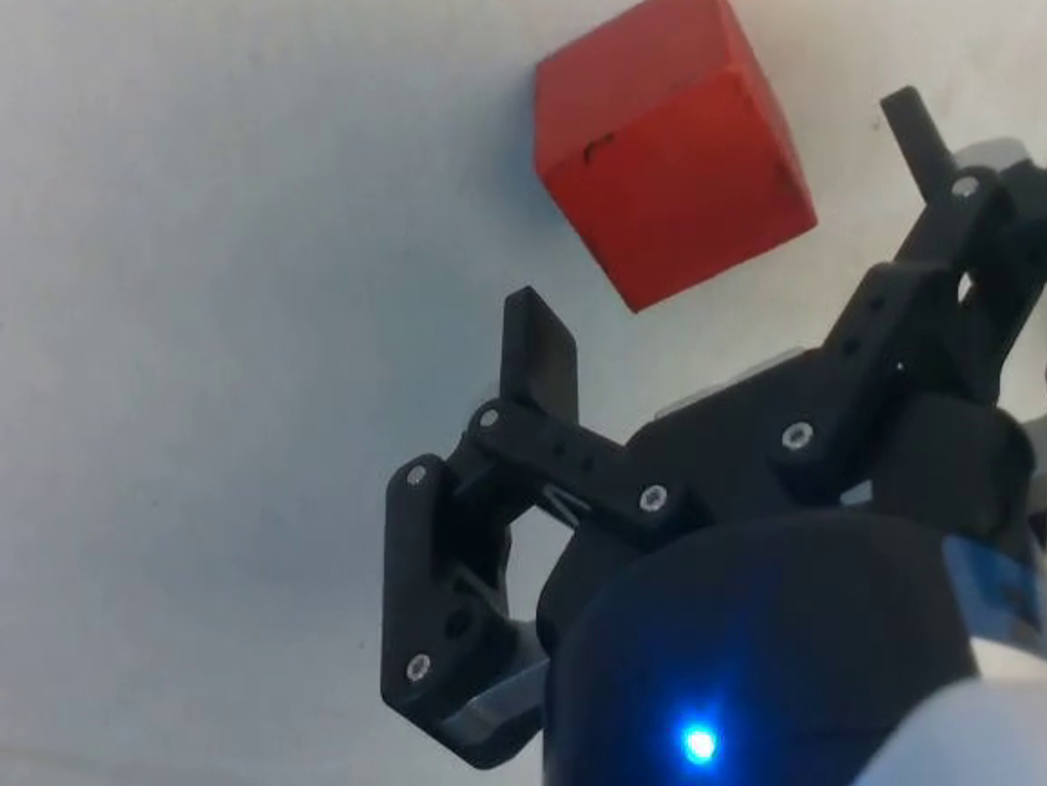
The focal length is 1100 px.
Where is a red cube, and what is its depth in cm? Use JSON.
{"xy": [671, 134], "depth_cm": 23.8}
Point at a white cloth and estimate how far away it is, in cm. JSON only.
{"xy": [218, 191], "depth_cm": 30.4}
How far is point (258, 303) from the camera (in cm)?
33.0
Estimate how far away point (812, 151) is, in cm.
29.9
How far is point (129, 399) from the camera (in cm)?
35.4
